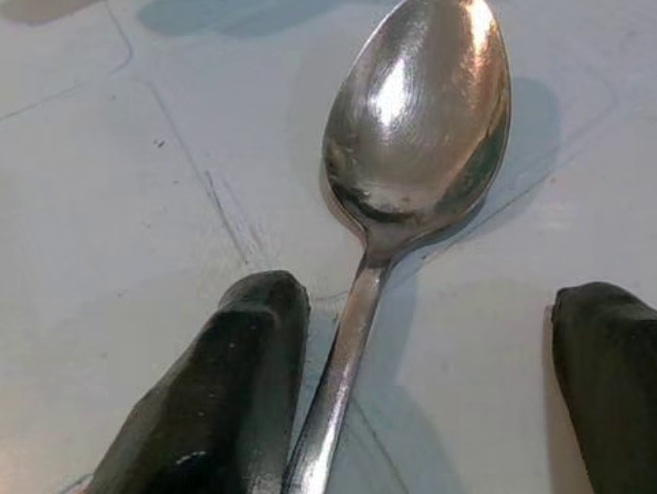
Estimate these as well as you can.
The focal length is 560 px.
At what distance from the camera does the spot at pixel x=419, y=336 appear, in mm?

Roughly 104 millimetres from the viewpoint.

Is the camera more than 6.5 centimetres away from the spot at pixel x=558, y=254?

Yes.

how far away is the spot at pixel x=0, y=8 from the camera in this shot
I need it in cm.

Looks like 20.1 centimetres.

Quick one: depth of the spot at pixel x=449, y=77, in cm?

Around 12.1 centimetres.

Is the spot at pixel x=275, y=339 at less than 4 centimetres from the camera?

No.

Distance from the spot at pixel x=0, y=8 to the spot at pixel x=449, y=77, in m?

The distance is about 0.164 metres.

